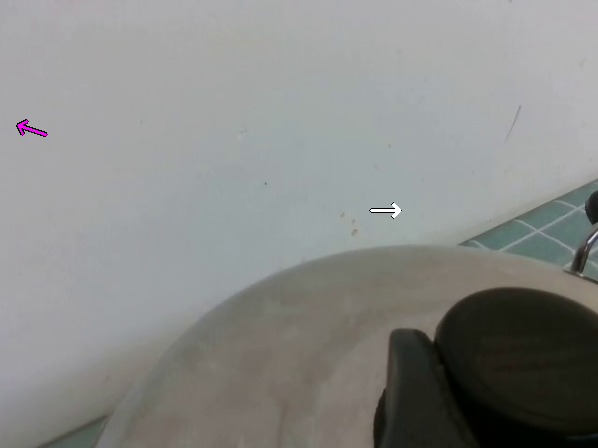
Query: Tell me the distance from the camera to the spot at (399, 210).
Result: 42 centimetres
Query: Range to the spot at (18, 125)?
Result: 26 centimetres
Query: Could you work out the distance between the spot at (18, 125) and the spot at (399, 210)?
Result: 26 centimetres
